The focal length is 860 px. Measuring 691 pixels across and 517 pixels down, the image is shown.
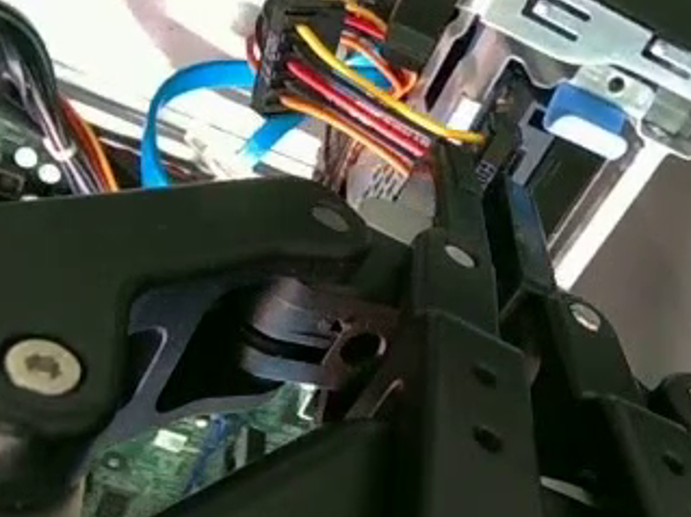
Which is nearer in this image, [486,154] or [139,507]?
[486,154]

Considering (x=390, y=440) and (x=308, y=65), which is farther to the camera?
(x=308, y=65)

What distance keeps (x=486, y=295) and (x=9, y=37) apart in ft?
0.60

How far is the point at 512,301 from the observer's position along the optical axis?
134mm

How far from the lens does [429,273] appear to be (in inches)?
4.71

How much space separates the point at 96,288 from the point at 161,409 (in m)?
0.03

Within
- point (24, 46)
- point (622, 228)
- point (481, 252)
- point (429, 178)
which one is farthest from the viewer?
point (622, 228)

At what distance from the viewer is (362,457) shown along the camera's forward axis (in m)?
0.09

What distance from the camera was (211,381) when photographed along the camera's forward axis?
11.1 cm

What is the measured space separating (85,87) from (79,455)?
0.925 feet

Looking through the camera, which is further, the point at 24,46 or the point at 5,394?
the point at 24,46

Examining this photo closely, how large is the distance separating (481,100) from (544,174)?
0.82 inches

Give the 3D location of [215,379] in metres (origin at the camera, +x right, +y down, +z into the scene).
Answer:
(-0.016, 0.015, 0.111)

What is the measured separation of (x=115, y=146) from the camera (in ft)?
1.07

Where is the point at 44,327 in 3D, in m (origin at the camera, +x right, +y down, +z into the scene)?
(-0.027, 0.006, 0.078)

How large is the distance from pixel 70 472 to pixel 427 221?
0.08 m

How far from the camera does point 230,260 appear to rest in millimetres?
100

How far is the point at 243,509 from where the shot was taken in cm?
7.6

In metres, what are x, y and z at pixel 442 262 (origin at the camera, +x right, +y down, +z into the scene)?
(0.014, 0.001, 0.124)

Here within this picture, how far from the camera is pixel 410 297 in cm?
11.3

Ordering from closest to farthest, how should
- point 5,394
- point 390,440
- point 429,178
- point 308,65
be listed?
point 5,394 → point 390,440 → point 429,178 → point 308,65

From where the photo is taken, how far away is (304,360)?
0.377 feet
